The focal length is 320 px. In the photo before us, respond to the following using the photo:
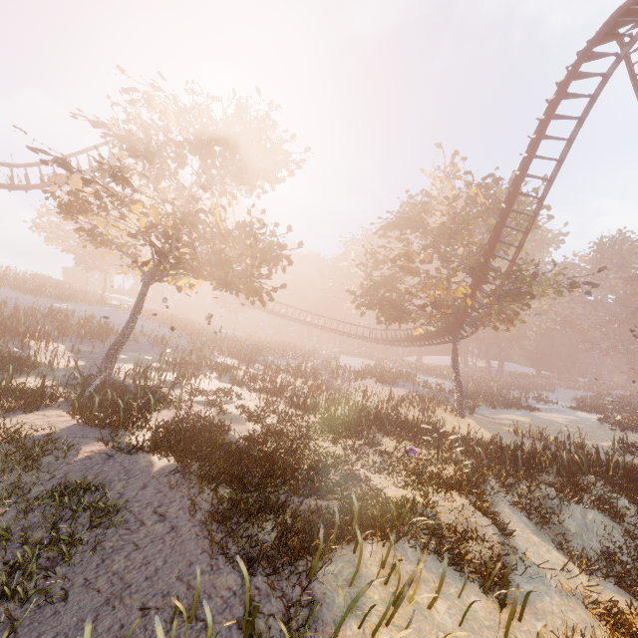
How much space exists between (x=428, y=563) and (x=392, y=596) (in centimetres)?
306

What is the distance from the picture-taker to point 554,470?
15359 mm

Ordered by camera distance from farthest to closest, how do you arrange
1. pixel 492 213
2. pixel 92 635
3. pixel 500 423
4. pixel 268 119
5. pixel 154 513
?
1. pixel 500 423
2. pixel 492 213
3. pixel 268 119
4. pixel 154 513
5. pixel 92 635

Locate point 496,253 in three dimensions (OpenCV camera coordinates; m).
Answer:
(10.79, -3.96, 19.34)

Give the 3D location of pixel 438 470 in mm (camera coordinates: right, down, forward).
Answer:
(5053, 6406, 13531)

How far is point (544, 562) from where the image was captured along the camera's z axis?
8.84 meters

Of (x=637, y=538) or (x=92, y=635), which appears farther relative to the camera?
(x=637, y=538)

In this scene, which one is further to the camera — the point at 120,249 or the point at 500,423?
the point at 500,423

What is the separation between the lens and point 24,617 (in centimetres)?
456

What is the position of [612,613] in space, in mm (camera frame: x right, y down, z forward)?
(6884, 6908, 7480)

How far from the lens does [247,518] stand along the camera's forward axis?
7.68m

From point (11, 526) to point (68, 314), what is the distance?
24.1 meters

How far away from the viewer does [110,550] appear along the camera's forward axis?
6.03 metres

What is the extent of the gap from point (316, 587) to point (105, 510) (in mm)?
4907

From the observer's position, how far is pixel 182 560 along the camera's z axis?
20.0ft

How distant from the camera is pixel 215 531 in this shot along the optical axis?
7.02 meters

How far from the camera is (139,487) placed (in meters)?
8.22

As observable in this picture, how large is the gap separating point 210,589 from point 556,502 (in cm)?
1212

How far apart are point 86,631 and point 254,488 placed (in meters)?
5.60

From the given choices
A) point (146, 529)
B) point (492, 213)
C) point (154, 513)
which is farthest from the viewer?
point (492, 213)

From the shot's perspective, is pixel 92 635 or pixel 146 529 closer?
pixel 92 635

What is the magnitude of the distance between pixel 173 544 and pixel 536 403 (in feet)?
145

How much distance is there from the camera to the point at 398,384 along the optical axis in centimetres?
3347
